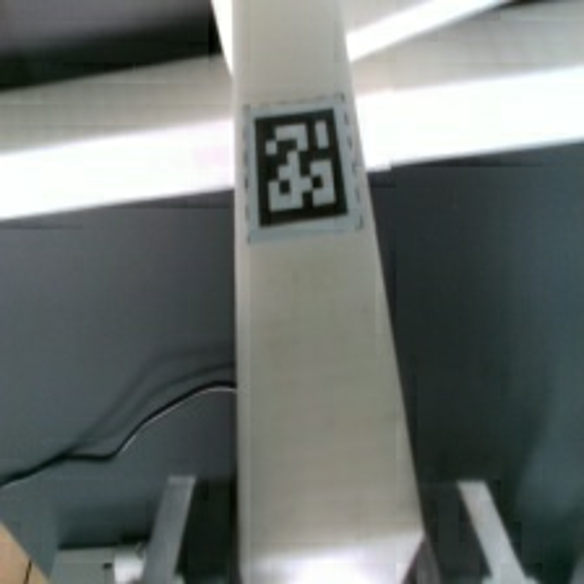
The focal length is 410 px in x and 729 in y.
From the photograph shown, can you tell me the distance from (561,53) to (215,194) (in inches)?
6.57

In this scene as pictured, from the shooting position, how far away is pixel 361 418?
0.076m

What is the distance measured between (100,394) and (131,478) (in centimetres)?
6.9

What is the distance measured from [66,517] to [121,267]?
0.216m

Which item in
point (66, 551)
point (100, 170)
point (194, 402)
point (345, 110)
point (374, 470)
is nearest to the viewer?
point (374, 470)

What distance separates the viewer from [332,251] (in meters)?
0.087

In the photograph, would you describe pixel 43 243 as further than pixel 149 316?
No

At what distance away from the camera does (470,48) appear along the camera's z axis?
6.83 inches

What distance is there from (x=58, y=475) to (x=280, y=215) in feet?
1.145

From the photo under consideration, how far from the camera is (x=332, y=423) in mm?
76

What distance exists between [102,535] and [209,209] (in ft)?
0.895

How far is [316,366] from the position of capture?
0.079m

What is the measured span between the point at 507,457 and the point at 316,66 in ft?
1.007

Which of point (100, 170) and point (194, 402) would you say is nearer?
point (100, 170)

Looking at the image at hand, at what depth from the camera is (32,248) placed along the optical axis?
24.7 centimetres

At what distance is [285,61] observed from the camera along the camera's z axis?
106mm

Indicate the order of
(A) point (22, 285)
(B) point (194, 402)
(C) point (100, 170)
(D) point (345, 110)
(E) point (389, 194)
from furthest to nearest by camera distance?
(B) point (194, 402) → (A) point (22, 285) → (E) point (389, 194) → (C) point (100, 170) → (D) point (345, 110)

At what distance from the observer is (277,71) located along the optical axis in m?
0.105

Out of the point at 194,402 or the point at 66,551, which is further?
the point at 66,551

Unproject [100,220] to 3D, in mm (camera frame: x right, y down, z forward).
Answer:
(-113, -22, 238)

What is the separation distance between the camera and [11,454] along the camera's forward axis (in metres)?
0.343

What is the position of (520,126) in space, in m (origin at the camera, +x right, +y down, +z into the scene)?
(0.094, -0.038, 0.174)

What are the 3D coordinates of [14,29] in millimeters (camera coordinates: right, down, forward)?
(-130, -67, 189)
